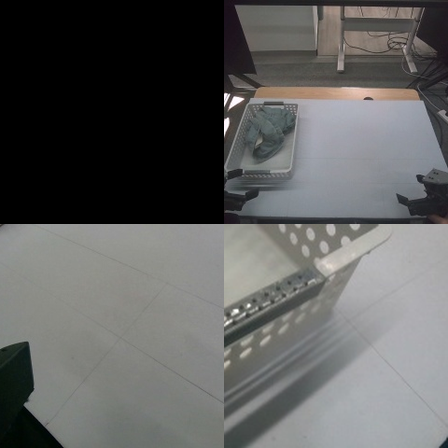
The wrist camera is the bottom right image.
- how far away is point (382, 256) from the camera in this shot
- 29.3 cm.
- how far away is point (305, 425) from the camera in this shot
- 18.9 cm.
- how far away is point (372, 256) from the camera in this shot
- 29.0 cm.
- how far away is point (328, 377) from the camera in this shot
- 21.2 cm.
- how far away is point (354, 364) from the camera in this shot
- 22.3 cm.
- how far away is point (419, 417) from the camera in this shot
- 21.4 cm.
